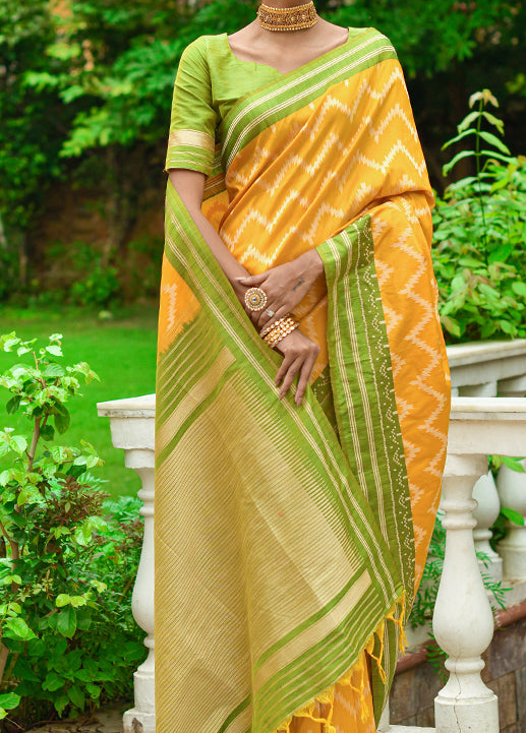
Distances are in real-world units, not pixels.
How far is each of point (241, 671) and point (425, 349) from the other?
2.52ft

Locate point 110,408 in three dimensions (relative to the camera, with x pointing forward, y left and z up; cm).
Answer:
(325, 39, -11)

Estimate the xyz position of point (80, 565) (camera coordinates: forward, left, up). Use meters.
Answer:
(3.44, 0.50, -0.54)

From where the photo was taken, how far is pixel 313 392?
8.22 ft

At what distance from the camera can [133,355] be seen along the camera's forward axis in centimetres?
1053

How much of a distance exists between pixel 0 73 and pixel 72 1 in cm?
152

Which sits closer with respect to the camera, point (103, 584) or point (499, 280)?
point (103, 584)

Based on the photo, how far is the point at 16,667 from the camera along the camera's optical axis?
3.29 m

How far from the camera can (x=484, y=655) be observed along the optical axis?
3914 mm

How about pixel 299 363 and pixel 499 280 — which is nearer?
pixel 299 363

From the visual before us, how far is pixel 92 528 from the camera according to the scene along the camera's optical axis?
321 centimetres

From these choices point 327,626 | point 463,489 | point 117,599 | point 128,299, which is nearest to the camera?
point 327,626

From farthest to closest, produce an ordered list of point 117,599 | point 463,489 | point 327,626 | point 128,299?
1. point 128,299
2. point 117,599
3. point 463,489
4. point 327,626

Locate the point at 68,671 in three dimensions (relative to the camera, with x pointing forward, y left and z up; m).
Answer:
(3.30, 0.51, -0.80)

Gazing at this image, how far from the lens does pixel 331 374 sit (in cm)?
250

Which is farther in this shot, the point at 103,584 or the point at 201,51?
the point at 103,584

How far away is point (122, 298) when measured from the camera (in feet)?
48.4

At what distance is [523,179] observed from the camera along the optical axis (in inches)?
181

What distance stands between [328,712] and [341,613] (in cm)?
21

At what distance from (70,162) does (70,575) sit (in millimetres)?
12595

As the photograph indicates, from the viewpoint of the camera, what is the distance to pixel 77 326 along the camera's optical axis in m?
12.8

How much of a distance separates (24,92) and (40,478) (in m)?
12.6

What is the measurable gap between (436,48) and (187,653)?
9.32 m
